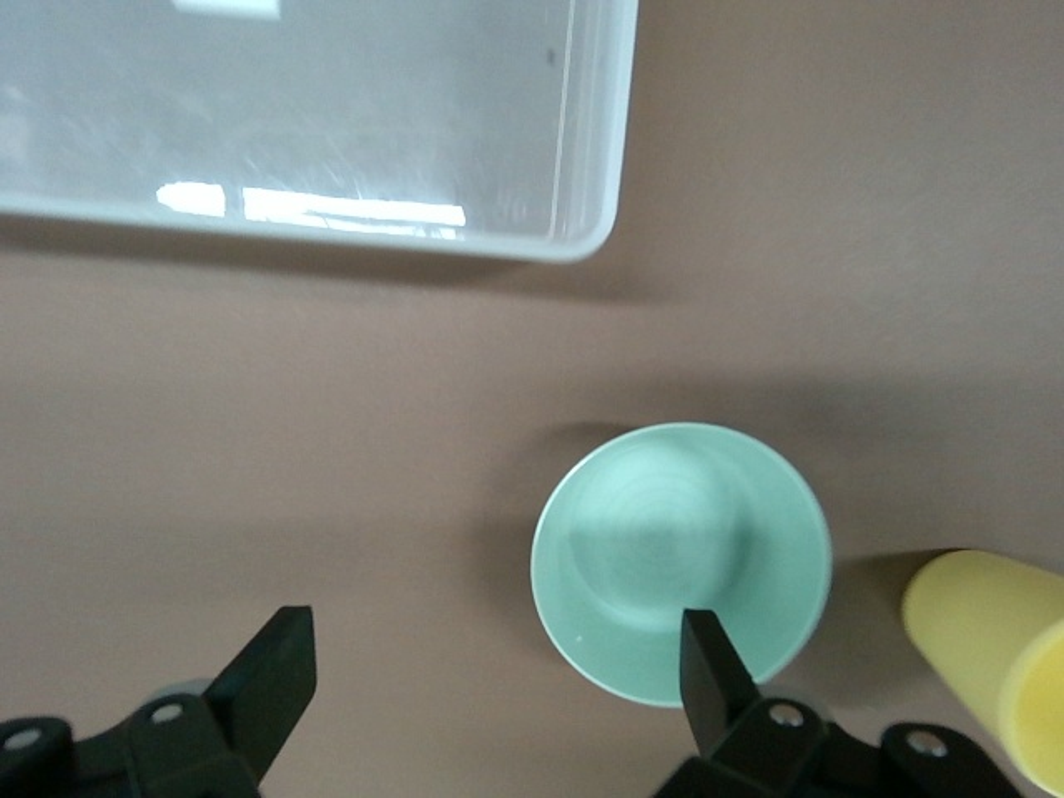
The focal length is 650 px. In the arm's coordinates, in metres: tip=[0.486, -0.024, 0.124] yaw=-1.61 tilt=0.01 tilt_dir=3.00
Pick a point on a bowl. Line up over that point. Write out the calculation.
Bowl: pixel (682, 549)
Where the gripper would land: (515, 512)
Offset right in the picture ≈ 0.078 m
Offset up in the picture ≈ -0.019 m
Picture right, in the arm's axes = (cos(yaw), sin(yaw)) = (cos(-1.61), sin(-1.61)) = (-0.039, -0.999)
Picture up, in the arm's axes = (-sin(yaw), cos(yaw)) = (0.999, -0.039)
Move = offset right × picture right + offset up × picture up = 0.078 × (-0.039, -0.999) + (-0.019) × (0.999, -0.039) = (-0.022, -0.077) m
New position = tip + move = (0.486, -0.024) + (-0.022, -0.077) = (0.464, -0.101) m
Distance to move = √((-0.022)² + (-0.077)²) = 0.080 m
Lined up already (within 0.02 m)? 0.080 ≥ 0.02, so no
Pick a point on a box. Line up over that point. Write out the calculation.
Box: pixel (607, 165)
Where the gripper would land: (515, 512)
Offset right in the picture ≈ 0.038 m
Offset up in the picture ≈ 0.140 m
Picture right, in the arm's axes = (cos(yaw), sin(yaw)) = (cos(-1.61), sin(-1.61)) = (-0.039, -0.999)
Picture up, in the arm's axes = (-sin(yaw), cos(yaw)) = (0.999, -0.039)
Move = offset right × picture right + offset up × picture up = 0.038 × (-0.039, -0.999) + 0.140 × (0.999, -0.039) = (0.138, -0.043) m
New position = tip + move = (0.486, -0.024) + (0.138, -0.043) = (0.624, -0.067) m
Distance to move = √(0.138² + (-0.043)²) = 0.145 m
Lined up already (within 0.02 m)? 0.145 ≥ 0.02, so no
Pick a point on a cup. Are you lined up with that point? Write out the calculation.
Cup: pixel (990, 657)
Where the gripper would land: (515, 512)
Offset right in the picture ≈ 0.181 m
Offset up in the picture ≈ -0.044 m
Picture right, in the arm's axes = (cos(yaw), sin(yaw)) = (cos(-1.61), sin(-1.61)) = (-0.039, -0.999)
Picture up, in the arm's axes = (-sin(yaw), cos(yaw)) = (0.999, -0.039)
Move = offset right × picture right + offset up × picture up = 0.181 × (-0.039, -0.999) + (-0.044) × (0.999, -0.039) = (-0.051, -0.179) m
New position = tip + move = (0.486, -0.024) + (-0.051, -0.179) = (0.435, -0.203) m
Distance to move = √((-0.051)² + (-0.179)²) = 0.186 m
Lined up (within 0.02 m)? 0.186 ≥ 0.02, so no
